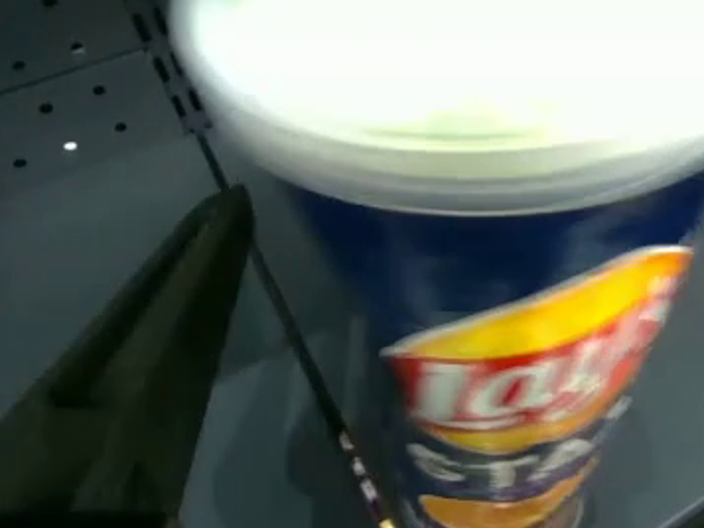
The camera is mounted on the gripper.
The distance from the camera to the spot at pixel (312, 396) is 27 cm.
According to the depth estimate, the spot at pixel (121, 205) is 35 cm from the camera.
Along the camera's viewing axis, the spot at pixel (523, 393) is 9 cm out.
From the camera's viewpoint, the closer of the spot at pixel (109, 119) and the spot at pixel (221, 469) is the spot at pixel (221, 469).
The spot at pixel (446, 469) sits 13 cm from the camera.
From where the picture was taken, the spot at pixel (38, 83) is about 33 cm away.
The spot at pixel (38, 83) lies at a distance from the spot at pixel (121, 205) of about 7 cm.
